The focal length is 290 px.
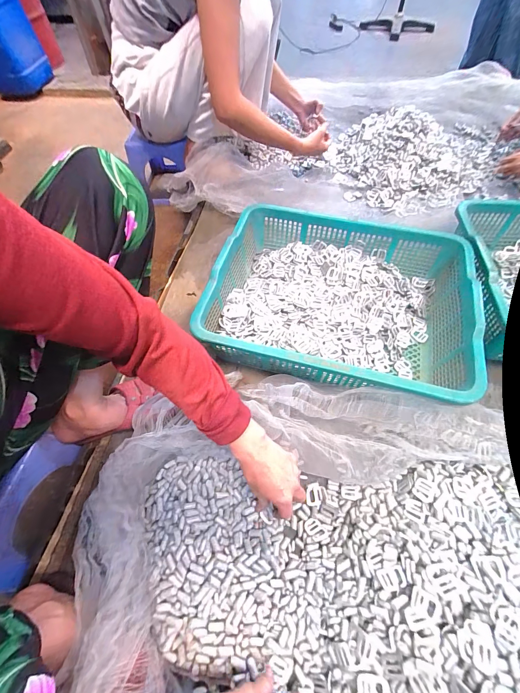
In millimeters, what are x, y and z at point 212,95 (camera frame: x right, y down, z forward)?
(-126, -664, 775)

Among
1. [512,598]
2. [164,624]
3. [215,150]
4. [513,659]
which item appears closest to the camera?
[513,659]

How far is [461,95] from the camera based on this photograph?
120.0 centimetres

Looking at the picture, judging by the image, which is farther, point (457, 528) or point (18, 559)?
point (18, 559)

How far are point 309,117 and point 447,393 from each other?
3.540ft

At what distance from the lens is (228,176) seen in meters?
0.873

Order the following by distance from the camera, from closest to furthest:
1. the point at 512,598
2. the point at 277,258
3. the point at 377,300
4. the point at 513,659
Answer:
the point at 513,659, the point at 512,598, the point at 377,300, the point at 277,258

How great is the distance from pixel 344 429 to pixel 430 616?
0.746ft

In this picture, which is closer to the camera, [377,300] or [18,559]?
[18,559]

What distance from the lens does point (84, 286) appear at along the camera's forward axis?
0.726ft

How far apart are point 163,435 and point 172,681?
0.292 m

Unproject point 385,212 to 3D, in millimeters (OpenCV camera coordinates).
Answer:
(375, -398, 871)

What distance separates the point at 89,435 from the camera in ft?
1.586

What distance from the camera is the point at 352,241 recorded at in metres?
0.670

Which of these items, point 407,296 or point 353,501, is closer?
point 353,501

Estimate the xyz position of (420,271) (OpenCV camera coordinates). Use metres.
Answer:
(0.378, -0.176, 0.687)

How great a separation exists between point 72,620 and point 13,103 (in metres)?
2.500

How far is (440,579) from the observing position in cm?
34.4

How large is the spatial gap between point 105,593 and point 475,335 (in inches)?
24.59

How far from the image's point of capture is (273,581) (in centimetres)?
40.2

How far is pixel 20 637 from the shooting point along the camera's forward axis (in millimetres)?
264

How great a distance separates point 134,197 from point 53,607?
1.536ft

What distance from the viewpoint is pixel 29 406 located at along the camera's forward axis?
36.7cm
